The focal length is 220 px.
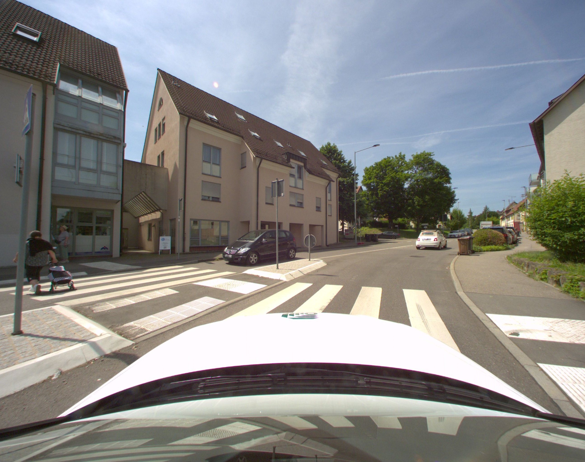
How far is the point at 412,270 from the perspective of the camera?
8.01m

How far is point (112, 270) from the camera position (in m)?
8.08

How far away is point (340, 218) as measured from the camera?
32.7 metres

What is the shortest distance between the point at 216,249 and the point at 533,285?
52.5ft

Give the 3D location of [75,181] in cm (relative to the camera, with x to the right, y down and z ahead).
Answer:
(-1004, -216, 994)

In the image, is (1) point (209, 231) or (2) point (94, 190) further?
(1) point (209, 231)

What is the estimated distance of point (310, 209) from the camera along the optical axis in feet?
69.3

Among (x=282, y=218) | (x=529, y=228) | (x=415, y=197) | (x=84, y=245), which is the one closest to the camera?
(x=529, y=228)

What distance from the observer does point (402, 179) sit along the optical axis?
43.0 m

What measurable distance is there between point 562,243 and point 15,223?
19.0 metres

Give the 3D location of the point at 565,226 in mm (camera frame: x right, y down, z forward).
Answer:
(7961, -89, 6468)

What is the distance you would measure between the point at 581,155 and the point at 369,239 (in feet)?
62.1

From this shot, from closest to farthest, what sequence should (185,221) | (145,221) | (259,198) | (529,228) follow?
(529,228) → (185,221) → (259,198) → (145,221)

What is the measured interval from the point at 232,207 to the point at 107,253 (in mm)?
8036

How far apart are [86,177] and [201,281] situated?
355 inches

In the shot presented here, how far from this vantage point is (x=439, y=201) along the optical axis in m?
42.9

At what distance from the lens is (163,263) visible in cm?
970

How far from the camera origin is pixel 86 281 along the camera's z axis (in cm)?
654

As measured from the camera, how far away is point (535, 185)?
774cm

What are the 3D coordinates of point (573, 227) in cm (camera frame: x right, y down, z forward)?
(800, -6, 632)

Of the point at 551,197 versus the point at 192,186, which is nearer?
the point at 551,197

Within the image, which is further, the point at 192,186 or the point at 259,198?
the point at 259,198

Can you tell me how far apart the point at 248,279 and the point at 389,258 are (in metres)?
7.98
